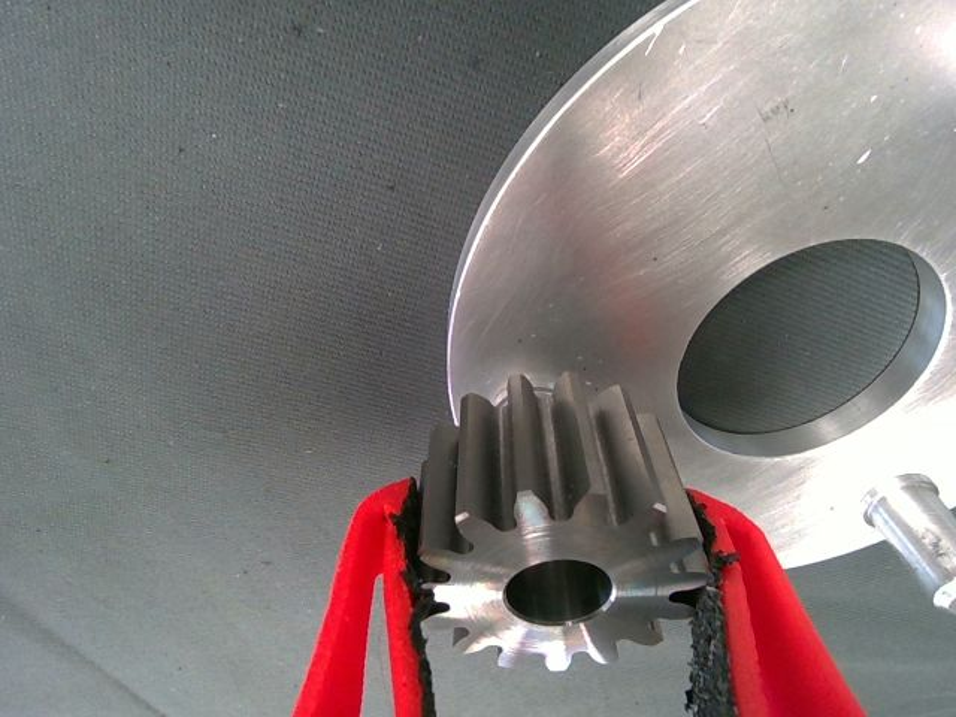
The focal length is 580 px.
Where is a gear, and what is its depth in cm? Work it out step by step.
Location: (562, 534)
Edge pixels: (421, 531), (693, 513)
Span in the image = sqrt((693 - 421)**2 + (531 - 513)**2) = 273 px
Actual span ~ 3.7 cm
Depth = focal length * actual span / span in the image = 580 * 3.7 / 273 = 7.9 cm
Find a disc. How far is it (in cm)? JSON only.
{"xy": [738, 175], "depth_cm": 8.9}
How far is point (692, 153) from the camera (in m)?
0.087
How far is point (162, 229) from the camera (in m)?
0.093
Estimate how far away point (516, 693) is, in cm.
19.2
